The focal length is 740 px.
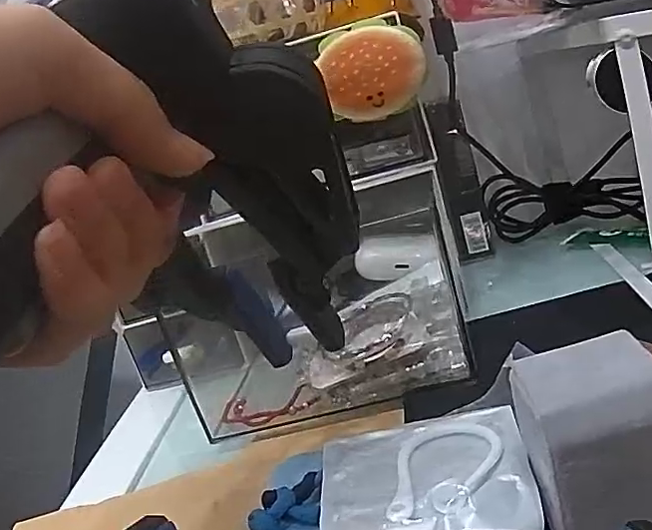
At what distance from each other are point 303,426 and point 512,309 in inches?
5.76

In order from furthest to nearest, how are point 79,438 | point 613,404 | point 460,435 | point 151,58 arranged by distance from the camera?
point 79,438 → point 460,435 → point 151,58 → point 613,404

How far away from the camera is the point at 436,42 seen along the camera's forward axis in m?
0.49

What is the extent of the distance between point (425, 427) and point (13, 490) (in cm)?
39.8

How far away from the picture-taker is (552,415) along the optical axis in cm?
18.3

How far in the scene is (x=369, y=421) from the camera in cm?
33.9

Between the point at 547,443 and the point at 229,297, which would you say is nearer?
the point at 547,443

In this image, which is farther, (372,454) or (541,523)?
(372,454)

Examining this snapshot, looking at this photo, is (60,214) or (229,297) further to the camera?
(229,297)

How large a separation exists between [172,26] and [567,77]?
44.3 cm

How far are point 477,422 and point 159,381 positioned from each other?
0.28m

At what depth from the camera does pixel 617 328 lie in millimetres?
352

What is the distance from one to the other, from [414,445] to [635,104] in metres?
0.19

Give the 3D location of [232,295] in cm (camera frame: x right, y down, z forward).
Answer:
(-3.8, 1.2, 29.9)

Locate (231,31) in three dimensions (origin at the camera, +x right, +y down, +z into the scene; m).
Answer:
(-0.056, -0.136, 0.413)

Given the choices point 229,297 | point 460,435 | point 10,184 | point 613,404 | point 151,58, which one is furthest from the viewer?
point 229,297

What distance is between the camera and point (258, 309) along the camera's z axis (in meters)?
0.32

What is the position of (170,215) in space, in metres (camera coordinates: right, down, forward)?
(-0.047, -0.016, 0.222)

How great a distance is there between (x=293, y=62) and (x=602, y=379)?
13.4 centimetres

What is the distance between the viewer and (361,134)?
435mm

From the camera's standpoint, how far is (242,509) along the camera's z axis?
0.30 m

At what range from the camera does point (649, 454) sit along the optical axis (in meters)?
0.18

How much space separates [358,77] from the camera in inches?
15.52
